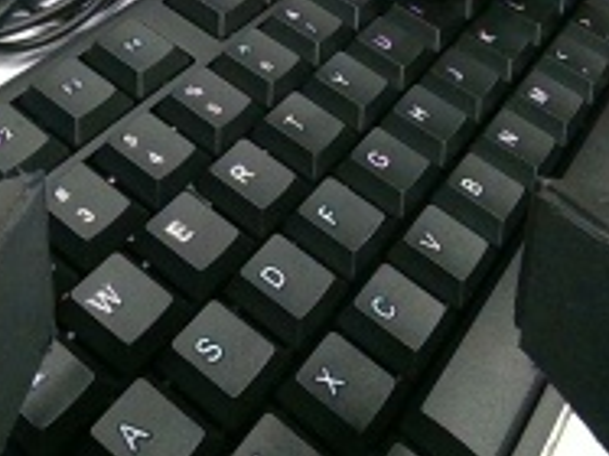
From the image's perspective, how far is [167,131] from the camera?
0.14 metres

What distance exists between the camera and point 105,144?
0.14 meters

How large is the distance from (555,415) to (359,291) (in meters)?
0.04

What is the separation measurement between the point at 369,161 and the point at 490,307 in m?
0.04

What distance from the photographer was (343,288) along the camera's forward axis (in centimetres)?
13.7

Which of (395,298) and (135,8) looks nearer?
(395,298)

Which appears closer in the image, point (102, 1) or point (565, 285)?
point (565, 285)

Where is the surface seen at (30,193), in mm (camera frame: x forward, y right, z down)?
(85, -34, -4)

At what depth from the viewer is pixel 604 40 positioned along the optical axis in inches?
7.71

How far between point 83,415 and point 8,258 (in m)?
0.04

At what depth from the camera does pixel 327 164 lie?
0.15 meters

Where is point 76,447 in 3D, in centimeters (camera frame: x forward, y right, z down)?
(11.1, -3.6, 3.5)

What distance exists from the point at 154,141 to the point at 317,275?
42 mm

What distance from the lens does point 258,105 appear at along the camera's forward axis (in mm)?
156

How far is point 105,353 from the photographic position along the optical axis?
11.8 cm

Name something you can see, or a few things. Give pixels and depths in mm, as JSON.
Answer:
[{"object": "keys", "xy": [252, 193], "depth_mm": 140}]

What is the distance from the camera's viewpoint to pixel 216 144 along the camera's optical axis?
5.82 inches

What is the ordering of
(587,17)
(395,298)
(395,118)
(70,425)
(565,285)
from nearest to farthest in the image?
(565,285) → (70,425) → (395,298) → (395,118) → (587,17)
